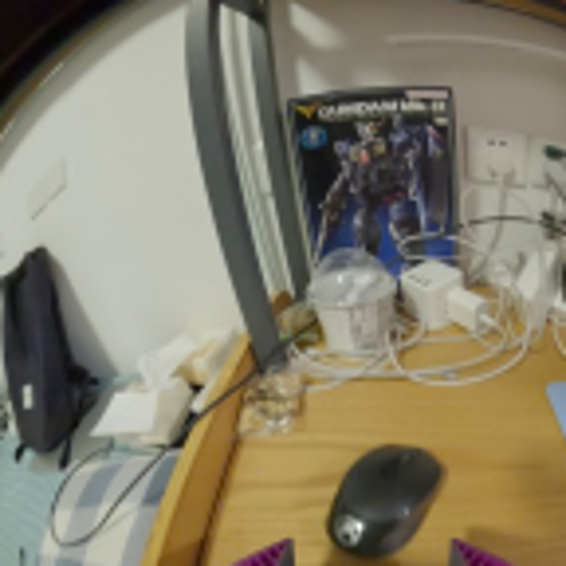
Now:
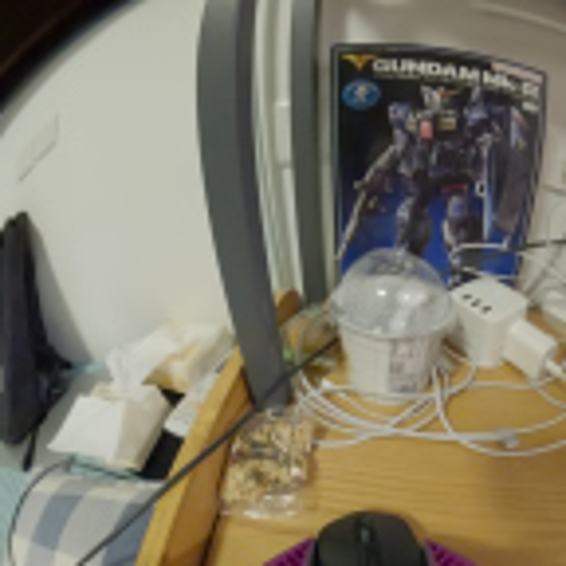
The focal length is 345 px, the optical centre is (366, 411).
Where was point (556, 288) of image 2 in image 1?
[500, 263]
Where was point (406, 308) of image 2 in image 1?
[358, 286]
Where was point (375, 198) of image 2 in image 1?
[336, 214]
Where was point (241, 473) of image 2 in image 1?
[251, 411]
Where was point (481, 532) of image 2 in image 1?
[426, 435]
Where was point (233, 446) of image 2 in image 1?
[245, 394]
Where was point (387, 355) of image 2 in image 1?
[347, 320]
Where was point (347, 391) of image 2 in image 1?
[327, 354]
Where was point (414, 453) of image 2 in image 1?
[376, 389]
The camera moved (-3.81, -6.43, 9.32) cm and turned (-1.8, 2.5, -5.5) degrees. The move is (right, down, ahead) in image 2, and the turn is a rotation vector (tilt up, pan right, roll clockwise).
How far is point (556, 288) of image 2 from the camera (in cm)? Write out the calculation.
Same point in image 1: (500, 263)
Lens distortion: too large to triangulate
Depth ≈ 38.0 cm
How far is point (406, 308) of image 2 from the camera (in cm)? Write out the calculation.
Same point in image 1: (358, 286)
Lens distortion: small
With the camera's turn undone = (358, 286) rotated by (1.8, -2.5, 5.5) degrees = (355, 273)
Shift in x = 355 - 406 = -51 px
Pixels from centre = 355 - 366 = -11 px
Depth = (focal length × move right - pixels from centre × move ahead) / shift = (345 × (-3.81) - (-11) × 9.32) / (-51) = (-1314.45 - (-102.52)) / (-51) = -1211.93 / (-51) = 23.8 cm
